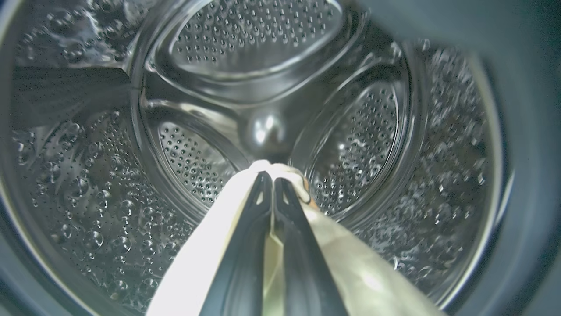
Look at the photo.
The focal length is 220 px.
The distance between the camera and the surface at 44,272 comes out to 166 mm.
